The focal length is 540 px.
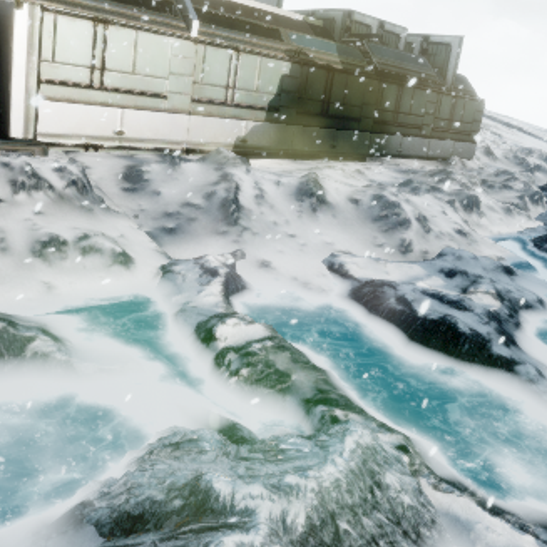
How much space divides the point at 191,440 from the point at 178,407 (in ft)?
3.17

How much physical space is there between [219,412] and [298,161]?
1172 centimetres

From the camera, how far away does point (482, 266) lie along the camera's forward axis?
10.2m

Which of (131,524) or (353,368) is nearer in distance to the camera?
(131,524)

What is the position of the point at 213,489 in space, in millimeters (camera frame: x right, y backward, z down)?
(-361, -3456, 1281)

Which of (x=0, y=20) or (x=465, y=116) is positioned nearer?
(x=0, y=20)

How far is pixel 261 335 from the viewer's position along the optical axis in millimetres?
5919

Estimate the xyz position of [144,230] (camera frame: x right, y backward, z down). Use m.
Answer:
(-2.15, -8.98, -0.77)

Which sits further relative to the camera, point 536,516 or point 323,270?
point 323,270

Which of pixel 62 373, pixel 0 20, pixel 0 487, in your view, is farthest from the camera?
pixel 0 20

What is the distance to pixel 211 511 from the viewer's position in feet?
11.1

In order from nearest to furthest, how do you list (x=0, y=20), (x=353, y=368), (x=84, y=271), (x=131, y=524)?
1. (x=131, y=524)
2. (x=353, y=368)
3. (x=84, y=271)
4. (x=0, y=20)

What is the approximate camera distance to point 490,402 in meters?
6.08

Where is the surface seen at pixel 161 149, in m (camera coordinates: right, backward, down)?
(-2.75, -12.92, -3.09)

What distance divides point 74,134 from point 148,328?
663 centimetres

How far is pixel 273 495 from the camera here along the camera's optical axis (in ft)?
11.4

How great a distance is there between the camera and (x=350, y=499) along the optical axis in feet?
11.9

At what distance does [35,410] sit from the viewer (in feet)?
16.3

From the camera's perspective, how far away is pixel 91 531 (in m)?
3.51

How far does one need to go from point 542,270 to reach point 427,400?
7.57 meters

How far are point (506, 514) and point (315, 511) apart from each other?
63.5 inches

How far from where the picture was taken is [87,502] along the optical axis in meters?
3.74

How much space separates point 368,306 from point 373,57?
11.6 m
